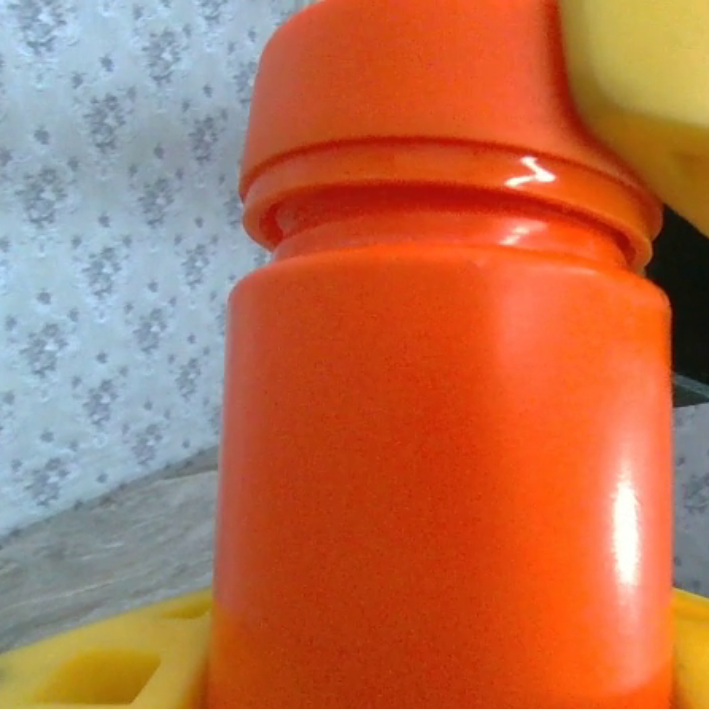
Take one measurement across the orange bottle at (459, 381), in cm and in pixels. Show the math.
Physical size ≈ 4.4 cm
Edges: (226, 381), (670, 381)
Size in the image = 670 − 226 = 444 px
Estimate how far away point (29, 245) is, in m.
0.50
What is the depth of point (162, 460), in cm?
71.1
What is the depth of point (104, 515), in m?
0.60
